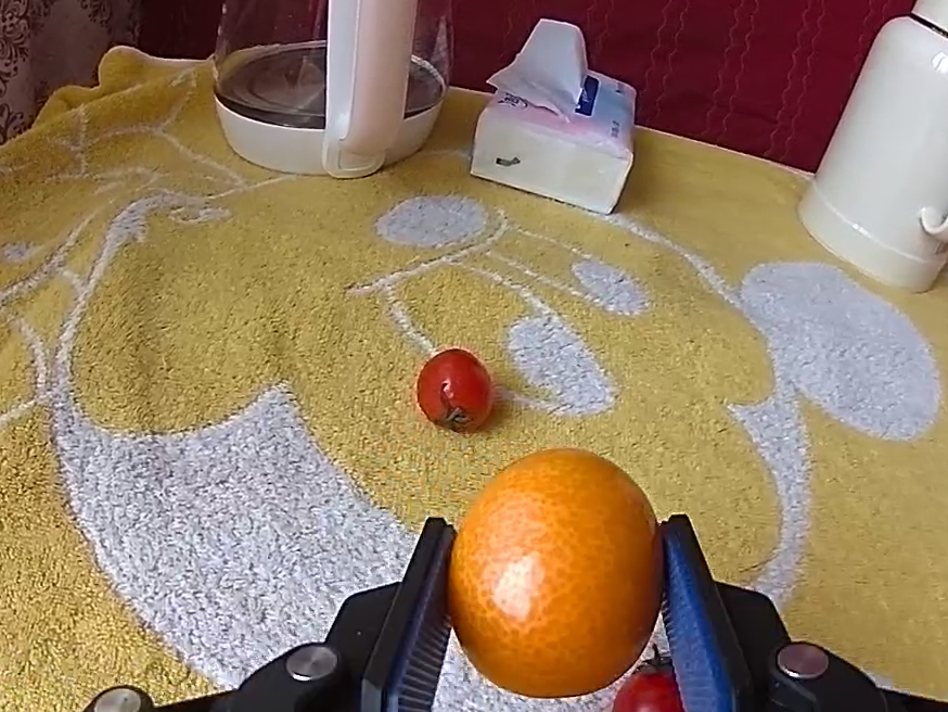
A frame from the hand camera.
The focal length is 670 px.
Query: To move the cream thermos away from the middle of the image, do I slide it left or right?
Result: right
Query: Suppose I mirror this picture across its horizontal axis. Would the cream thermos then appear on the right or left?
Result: right
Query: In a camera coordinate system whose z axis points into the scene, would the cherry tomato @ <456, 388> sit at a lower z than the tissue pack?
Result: yes
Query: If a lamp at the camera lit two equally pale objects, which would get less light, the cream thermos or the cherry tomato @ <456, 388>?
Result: the cream thermos
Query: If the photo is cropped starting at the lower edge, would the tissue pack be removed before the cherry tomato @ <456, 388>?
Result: no
